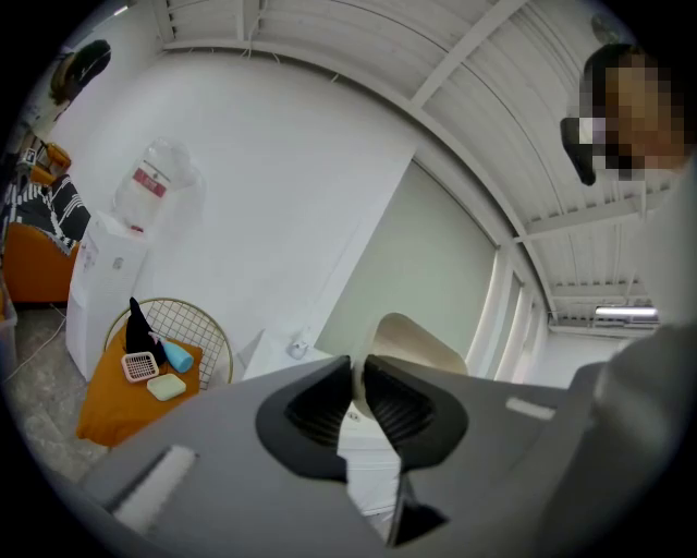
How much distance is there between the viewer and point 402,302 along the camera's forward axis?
3.648 ft

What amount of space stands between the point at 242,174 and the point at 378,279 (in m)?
1.00

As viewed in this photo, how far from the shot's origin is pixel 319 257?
0.80 metres

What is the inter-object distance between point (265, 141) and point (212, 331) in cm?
106.3

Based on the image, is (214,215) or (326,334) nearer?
(214,215)

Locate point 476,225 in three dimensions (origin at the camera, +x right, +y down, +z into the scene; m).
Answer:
(1.370, -0.574, 1.491)

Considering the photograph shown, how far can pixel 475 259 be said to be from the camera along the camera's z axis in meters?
1.44

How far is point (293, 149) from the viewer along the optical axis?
2.563 feet

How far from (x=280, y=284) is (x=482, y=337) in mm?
1899

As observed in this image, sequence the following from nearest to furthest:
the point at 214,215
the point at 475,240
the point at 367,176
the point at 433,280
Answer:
the point at 214,215 < the point at 367,176 < the point at 433,280 < the point at 475,240

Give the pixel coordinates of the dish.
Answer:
(417, 339)

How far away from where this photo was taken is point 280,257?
29.19 inches

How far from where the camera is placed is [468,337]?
1360 millimetres

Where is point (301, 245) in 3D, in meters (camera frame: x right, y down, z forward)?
(-0.241, -0.156, 0.775)

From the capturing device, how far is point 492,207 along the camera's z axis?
134.9cm

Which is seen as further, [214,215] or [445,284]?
[445,284]

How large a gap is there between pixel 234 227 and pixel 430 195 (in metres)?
1.48

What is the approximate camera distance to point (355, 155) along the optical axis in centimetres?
90.4
